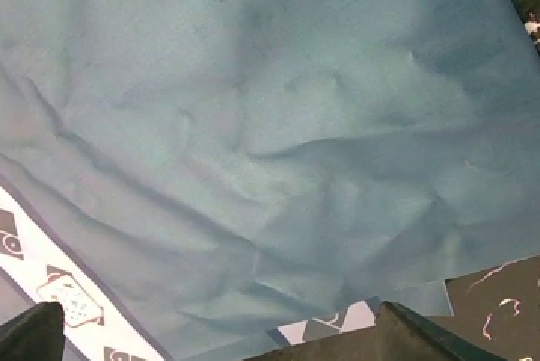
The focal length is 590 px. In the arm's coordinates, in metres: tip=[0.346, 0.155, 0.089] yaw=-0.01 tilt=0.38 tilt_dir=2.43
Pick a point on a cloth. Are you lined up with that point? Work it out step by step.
Cloth: at (211, 107)
Going straight down, the gripper lands at: (283, 162)
Offset right in the image ≈ -0.027 m
Offset up in the image ≈ 0.018 m
Image right, in the arm's axes = (cos(yaw), sin(yaw)) = (cos(-0.01), sin(-0.01)) = (1.000, -0.010)
Image up, in the arm's axes = (-sin(yaw), cos(yaw)) = (0.010, 1.000)
Move = offset right * image right + offset up * image up = -0.027 * (1.000, -0.010) + 0.018 * (0.010, 1.000) = (-0.027, 0.018) m
Target = tip + move = (0.346, 0.155) + (-0.027, 0.018) = (0.319, 0.173) m
Length of the move = sqrt((-0.027)^2 + 0.018^2) = 0.032 m
Lined up (within 0.02 m)? 0.032 >= 0.02, so no
